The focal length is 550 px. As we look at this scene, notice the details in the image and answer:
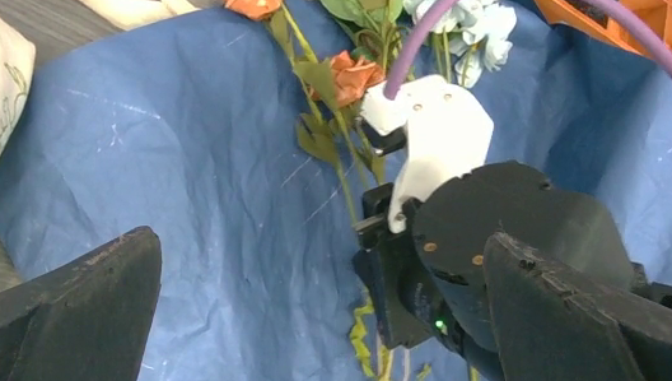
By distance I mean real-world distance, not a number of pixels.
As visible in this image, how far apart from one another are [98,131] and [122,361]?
9.65 inches

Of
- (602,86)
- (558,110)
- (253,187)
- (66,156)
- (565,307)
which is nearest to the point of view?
(565,307)

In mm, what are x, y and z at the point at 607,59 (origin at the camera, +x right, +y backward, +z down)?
(229, -460, -111)

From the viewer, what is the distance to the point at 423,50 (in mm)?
482

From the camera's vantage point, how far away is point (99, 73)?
332 millimetres

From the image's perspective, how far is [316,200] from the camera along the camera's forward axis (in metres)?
0.421

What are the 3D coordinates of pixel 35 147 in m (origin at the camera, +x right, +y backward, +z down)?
(-0.182, -0.327, -0.026)

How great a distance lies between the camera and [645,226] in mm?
423

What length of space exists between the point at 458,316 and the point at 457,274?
0.037m

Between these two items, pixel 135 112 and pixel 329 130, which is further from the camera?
pixel 329 130

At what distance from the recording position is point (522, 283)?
0.120 m

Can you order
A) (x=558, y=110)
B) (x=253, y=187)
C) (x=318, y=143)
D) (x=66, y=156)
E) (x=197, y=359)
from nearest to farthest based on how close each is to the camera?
(x=66, y=156) < (x=197, y=359) < (x=253, y=187) < (x=318, y=143) < (x=558, y=110)

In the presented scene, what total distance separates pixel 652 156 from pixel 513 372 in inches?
14.11

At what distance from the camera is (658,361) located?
0.072 metres

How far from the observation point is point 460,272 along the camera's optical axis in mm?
196

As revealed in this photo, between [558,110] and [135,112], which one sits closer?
[135,112]

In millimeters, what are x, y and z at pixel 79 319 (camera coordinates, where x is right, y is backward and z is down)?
(-47, -101, 24)

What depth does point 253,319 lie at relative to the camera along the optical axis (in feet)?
1.239

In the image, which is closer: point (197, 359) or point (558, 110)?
point (197, 359)

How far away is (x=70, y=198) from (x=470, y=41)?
0.335 m

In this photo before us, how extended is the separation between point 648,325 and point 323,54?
0.387 meters

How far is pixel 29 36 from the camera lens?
0.348m
